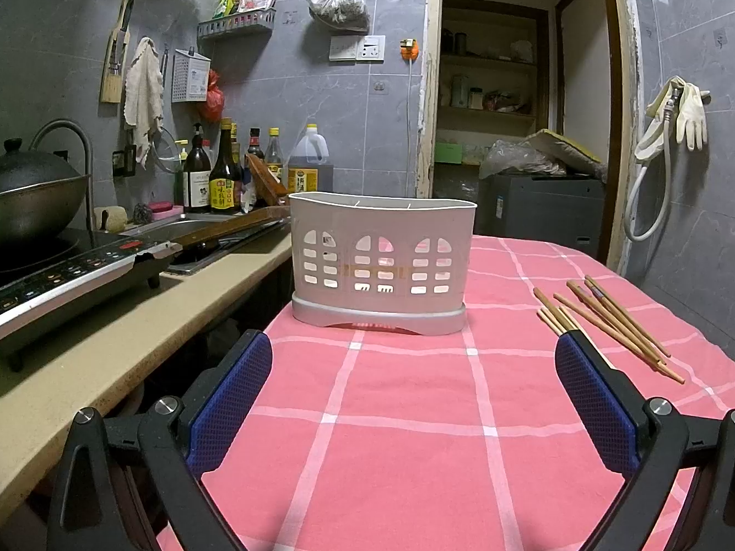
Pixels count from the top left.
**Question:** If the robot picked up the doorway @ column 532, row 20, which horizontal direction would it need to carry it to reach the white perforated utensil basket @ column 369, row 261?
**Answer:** Left.

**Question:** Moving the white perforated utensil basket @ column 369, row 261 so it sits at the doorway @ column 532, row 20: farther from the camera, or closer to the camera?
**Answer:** Farther.

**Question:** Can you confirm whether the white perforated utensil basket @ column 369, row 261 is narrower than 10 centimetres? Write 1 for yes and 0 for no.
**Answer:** 0

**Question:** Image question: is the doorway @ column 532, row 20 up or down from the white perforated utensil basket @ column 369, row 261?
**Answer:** Up.

